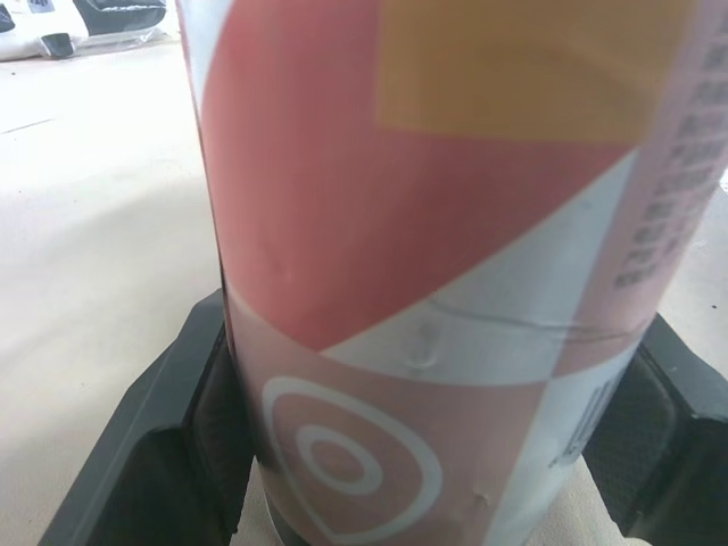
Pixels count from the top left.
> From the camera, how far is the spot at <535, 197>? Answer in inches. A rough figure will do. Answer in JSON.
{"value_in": 2}
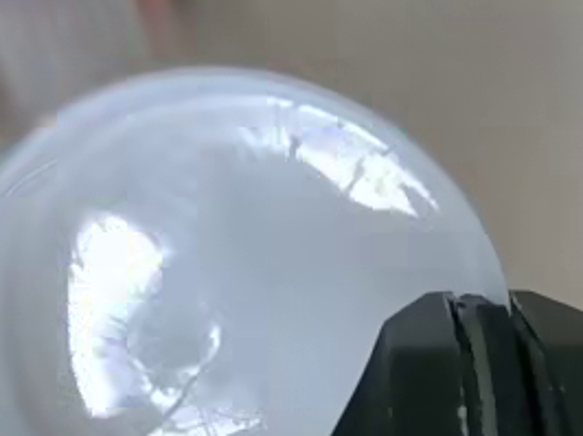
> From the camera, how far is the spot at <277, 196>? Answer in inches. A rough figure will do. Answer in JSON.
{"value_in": 5}
